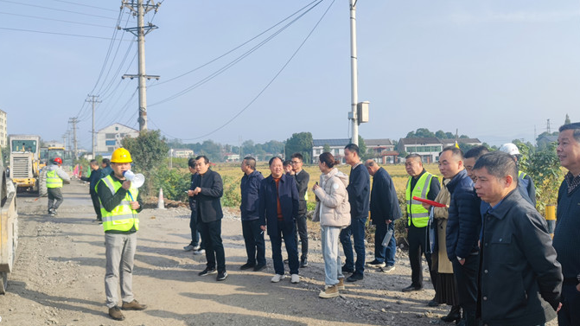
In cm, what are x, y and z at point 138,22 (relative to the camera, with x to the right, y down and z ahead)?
(-743, -688, 2187)

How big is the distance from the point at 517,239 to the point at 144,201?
18.1 meters

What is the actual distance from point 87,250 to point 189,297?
4.35 meters

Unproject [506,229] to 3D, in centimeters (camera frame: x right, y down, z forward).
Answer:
(153, 47, 321)

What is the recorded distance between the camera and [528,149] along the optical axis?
13190mm

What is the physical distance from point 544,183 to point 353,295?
826cm

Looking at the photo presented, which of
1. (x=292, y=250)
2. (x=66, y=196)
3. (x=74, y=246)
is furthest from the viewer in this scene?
(x=66, y=196)

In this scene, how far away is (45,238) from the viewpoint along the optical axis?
35.6 ft

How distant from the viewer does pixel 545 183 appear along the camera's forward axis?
40.2 ft

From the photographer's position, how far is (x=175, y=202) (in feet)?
59.6

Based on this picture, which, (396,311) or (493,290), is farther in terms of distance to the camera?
(396,311)

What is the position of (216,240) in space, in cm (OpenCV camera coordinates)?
(-120, 127, 725)

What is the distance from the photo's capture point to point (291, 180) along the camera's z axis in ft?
24.3

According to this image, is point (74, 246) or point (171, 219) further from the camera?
point (171, 219)

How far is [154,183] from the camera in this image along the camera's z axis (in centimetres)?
2065

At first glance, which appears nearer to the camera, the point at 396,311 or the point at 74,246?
the point at 396,311

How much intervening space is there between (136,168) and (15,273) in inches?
520

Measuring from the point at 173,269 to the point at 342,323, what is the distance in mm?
3982

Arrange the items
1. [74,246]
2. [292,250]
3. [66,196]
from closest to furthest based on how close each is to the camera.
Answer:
[292,250], [74,246], [66,196]

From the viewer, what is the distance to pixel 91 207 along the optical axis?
58.1 ft

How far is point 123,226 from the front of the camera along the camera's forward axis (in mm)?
5694

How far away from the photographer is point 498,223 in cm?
329

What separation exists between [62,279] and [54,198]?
8.46 meters
